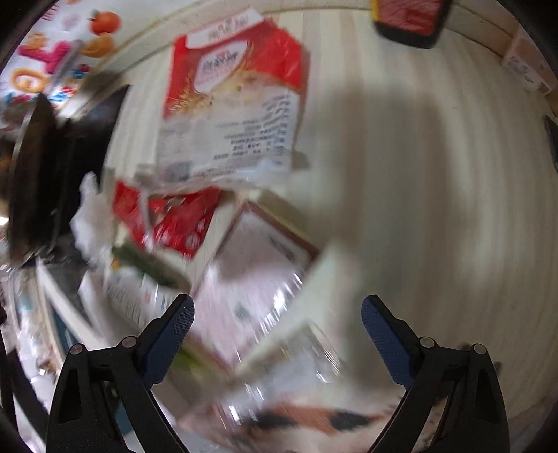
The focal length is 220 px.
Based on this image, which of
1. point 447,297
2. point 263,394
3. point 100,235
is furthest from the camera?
point 100,235

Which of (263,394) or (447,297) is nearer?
(447,297)

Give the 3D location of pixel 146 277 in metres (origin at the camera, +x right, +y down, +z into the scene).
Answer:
(-0.122, 0.038, 0.173)

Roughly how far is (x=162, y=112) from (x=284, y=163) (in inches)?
6.60

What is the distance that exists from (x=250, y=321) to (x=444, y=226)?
0.162 metres

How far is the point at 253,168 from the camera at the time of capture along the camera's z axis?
15.1cm

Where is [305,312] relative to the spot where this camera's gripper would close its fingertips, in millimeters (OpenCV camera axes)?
(19, 19, 21)

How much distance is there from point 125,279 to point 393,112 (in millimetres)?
295

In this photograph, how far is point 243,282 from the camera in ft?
0.498

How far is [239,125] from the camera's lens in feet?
0.502

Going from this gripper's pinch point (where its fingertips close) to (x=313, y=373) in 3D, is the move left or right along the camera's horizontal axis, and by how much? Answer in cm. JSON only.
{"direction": "right", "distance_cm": 2.8}

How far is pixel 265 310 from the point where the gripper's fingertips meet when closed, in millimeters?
26

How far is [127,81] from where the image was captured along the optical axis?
22.5 cm

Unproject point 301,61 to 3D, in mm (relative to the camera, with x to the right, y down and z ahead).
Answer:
(21, -151, 139)

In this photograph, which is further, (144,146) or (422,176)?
(144,146)

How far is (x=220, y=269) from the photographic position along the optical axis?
157 mm

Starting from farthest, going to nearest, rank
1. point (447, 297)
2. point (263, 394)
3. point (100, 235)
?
point (100, 235) → point (263, 394) → point (447, 297)

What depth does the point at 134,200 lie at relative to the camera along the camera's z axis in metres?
0.172

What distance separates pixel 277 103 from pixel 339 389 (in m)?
0.239

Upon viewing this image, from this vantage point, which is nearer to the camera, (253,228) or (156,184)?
(253,228)

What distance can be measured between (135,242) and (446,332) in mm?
295

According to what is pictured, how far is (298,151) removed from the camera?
0.151 metres

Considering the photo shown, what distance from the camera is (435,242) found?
0.126m

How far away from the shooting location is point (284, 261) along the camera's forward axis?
14.4 cm

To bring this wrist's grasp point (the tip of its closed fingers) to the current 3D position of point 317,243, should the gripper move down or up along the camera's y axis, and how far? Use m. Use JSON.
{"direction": "up", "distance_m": 0.032}

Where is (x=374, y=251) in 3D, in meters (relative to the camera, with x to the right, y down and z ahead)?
(0.067, 0.010, 0.138)

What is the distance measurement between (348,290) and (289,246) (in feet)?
0.172
